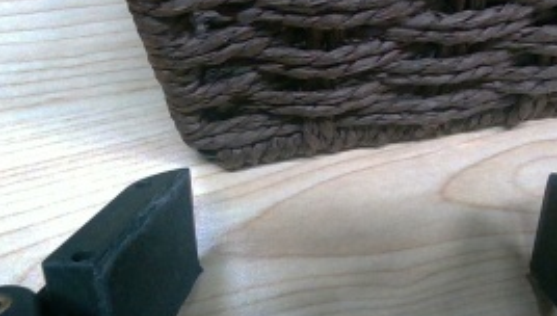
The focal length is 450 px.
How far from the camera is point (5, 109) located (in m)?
0.138

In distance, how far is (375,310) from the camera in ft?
0.305

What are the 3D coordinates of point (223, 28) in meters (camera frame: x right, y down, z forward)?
(-0.010, -0.024, 0.088)

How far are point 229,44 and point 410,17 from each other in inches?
1.42

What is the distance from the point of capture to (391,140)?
0.388 feet

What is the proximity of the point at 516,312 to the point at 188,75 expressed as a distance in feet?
0.279

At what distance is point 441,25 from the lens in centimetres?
9.0

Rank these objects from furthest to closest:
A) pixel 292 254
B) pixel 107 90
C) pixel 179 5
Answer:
pixel 107 90 > pixel 292 254 > pixel 179 5

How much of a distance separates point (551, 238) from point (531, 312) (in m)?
0.021

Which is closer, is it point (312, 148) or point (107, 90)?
point (312, 148)

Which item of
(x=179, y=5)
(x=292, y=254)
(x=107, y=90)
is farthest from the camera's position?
(x=107, y=90)

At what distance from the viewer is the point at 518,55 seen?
0.102 m

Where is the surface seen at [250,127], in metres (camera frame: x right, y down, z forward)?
(-0.006, -0.007, 0.107)

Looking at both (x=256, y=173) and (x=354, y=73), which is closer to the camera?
(x=354, y=73)

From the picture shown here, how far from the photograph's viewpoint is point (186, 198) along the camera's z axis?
86 millimetres

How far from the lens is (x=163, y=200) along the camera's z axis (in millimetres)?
79

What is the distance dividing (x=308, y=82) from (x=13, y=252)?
0.078 metres

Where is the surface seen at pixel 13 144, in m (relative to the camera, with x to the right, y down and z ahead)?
(-0.071, -0.003, 0.129)

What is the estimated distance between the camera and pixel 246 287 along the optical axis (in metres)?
0.099

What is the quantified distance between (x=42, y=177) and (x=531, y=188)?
12.5cm

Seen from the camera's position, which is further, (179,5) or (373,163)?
(373,163)

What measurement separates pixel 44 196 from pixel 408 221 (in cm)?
9.0

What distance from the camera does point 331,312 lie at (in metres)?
0.094
